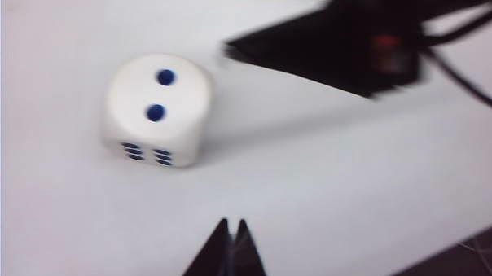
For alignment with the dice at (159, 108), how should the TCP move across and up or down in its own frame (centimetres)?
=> Left: 7.9 cm / down: 8.0 cm.
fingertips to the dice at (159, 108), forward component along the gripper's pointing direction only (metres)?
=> About 0.184 m.
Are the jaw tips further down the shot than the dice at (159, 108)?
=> Yes.
